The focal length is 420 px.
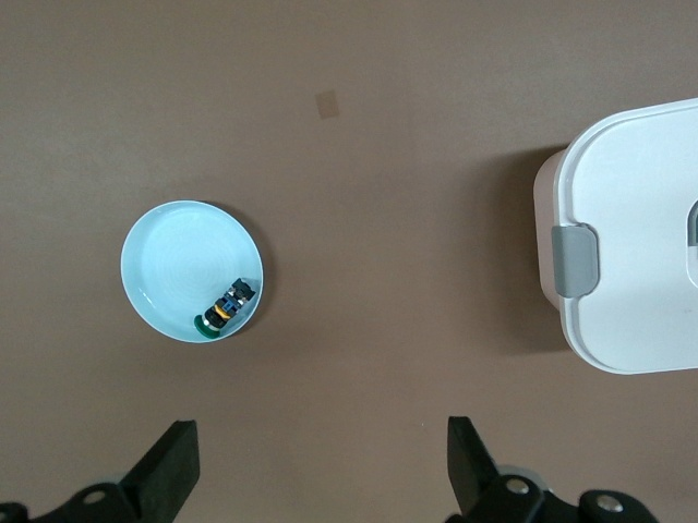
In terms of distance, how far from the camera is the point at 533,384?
553 millimetres

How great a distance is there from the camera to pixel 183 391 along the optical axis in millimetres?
587

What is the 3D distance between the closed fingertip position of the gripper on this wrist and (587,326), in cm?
30.4

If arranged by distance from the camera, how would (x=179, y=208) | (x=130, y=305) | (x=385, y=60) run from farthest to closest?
(x=130, y=305) → (x=179, y=208) → (x=385, y=60)

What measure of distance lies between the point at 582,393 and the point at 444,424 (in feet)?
0.608

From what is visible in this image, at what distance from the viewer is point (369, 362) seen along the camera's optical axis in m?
0.561

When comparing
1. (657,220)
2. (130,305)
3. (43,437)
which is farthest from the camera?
(43,437)

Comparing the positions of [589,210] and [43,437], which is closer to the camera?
[589,210]

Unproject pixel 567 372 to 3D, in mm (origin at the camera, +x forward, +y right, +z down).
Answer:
(547, 280, 138)

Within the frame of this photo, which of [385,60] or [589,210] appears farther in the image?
[385,60]

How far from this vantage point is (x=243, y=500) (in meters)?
0.617

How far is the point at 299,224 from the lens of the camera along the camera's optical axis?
529mm

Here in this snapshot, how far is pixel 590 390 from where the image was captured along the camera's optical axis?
1.804 ft

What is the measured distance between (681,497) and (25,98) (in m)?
0.999

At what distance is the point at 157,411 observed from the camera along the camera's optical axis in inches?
23.46

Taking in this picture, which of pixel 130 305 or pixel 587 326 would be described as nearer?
pixel 587 326

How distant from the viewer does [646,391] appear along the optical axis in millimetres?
545

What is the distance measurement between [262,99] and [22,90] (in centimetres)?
30.0

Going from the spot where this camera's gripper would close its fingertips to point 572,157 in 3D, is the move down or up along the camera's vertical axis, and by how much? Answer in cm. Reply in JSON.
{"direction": "up", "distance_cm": 15.2}

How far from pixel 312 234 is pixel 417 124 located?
18.3 centimetres

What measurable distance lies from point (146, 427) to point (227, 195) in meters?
0.357

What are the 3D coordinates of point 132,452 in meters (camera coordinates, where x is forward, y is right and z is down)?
(0.612, -0.321, 0.273)

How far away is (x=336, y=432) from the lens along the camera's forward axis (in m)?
0.585

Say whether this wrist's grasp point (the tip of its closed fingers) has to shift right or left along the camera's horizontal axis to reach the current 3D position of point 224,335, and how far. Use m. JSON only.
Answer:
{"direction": "left", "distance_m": 0.154}

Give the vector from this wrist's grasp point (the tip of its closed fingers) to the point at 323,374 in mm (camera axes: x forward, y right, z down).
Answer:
(404, -29, 83)

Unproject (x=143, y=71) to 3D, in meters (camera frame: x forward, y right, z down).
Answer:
(0.503, -0.251, -0.234)

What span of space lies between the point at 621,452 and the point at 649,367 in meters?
0.259
